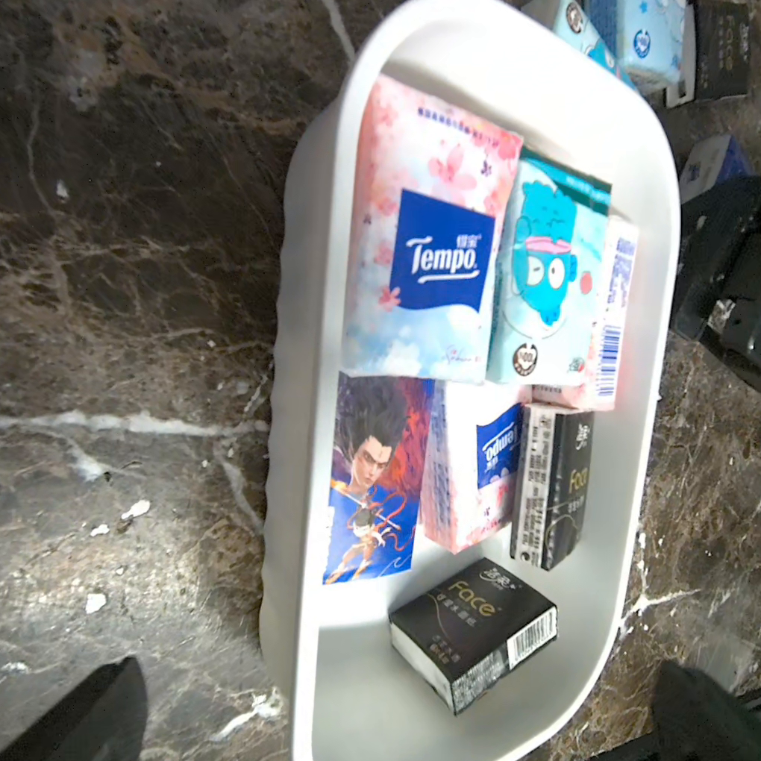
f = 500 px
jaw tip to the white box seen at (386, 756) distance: 4.3in
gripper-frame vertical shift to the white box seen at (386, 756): 3.9in down
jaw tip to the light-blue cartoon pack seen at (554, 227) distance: 5.4in
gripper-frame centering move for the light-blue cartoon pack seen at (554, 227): 1.9in right and 2.4in up
